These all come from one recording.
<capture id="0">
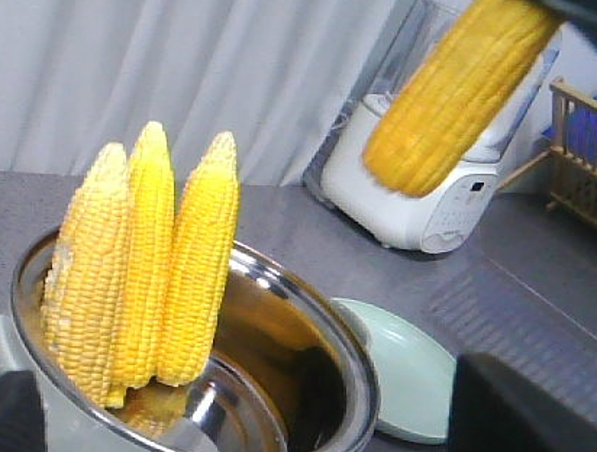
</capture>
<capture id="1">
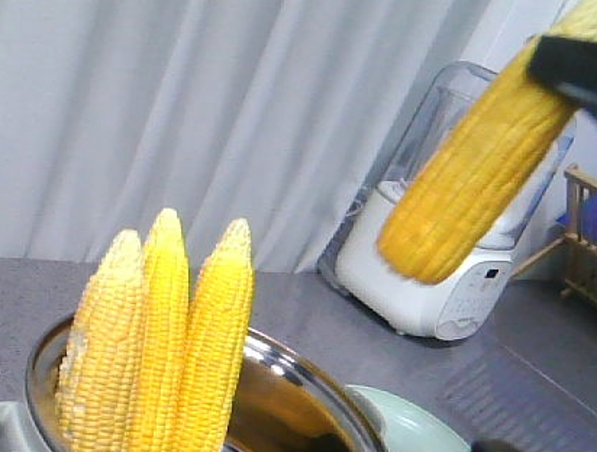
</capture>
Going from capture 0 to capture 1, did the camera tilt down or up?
up
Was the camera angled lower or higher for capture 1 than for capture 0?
higher
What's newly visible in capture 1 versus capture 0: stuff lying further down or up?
up
